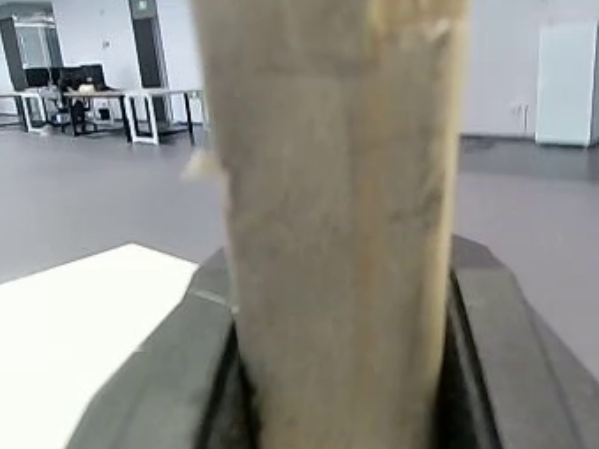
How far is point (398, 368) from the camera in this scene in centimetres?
6.3

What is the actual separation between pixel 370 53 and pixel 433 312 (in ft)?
0.100

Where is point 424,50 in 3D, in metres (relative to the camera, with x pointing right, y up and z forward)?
(0.012, 0.017, 0.050)

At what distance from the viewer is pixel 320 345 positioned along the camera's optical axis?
0.062 meters

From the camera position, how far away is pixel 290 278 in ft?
0.195

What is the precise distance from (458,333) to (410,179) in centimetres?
2.2

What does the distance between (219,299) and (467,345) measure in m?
0.032

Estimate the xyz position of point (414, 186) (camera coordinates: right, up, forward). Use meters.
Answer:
(0.012, 0.004, 0.055)

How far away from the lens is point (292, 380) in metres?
0.064

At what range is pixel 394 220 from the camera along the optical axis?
0.056 m

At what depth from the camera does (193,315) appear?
6.9 centimetres

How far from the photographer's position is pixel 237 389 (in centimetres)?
6.5

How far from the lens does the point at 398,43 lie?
0.049 m

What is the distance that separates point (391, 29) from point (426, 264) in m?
0.025

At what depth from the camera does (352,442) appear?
2.62 inches

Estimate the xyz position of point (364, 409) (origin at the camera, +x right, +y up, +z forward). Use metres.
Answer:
(0.008, -0.022, 0.064)
